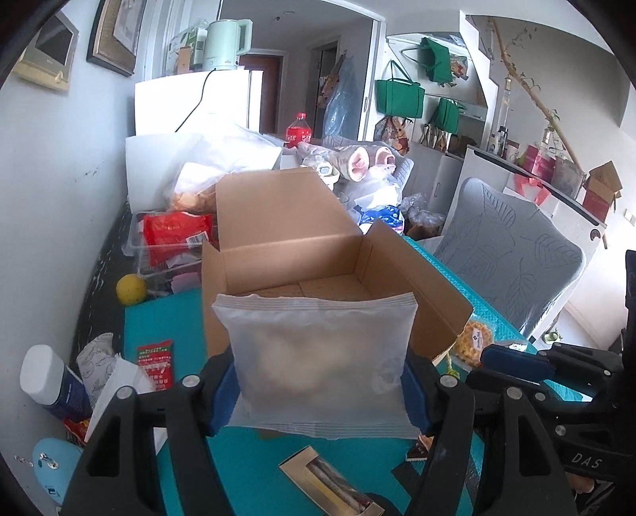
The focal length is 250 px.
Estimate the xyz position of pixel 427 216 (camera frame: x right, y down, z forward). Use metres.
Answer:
(0.900, -0.423, 1.809)

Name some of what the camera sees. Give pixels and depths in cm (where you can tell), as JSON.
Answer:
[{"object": "yellow ball", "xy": [130, 289], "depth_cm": 31.1}, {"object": "frosted white snack packet", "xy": [318, 357], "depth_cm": 9.1}, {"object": "windowed snack carton", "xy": [330, 484]}, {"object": "white bottle", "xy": [48, 377]}, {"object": "open cardboard box", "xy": [286, 254], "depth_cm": 36.4}, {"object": "grey chair", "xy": [513, 254], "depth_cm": 50.0}]

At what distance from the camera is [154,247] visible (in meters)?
0.325

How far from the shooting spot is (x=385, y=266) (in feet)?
1.188

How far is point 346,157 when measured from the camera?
1.834 feet

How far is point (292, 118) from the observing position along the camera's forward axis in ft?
9.584

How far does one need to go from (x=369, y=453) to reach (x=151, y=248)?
1.358 ft

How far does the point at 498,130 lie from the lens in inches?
48.33

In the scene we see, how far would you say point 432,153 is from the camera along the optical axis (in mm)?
1882

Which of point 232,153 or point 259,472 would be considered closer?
point 259,472

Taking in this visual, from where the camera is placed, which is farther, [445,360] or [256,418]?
[445,360]

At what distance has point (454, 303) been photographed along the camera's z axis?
0.255 metres

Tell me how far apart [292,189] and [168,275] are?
11.06 inches

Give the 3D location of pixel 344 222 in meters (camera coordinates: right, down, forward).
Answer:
(0.046, -0.078, 0.409)

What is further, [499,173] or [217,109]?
[499,173]

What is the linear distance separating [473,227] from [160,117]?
1.114 meters

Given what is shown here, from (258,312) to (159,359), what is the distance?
10.43 inches

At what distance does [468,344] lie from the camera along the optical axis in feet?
0.992
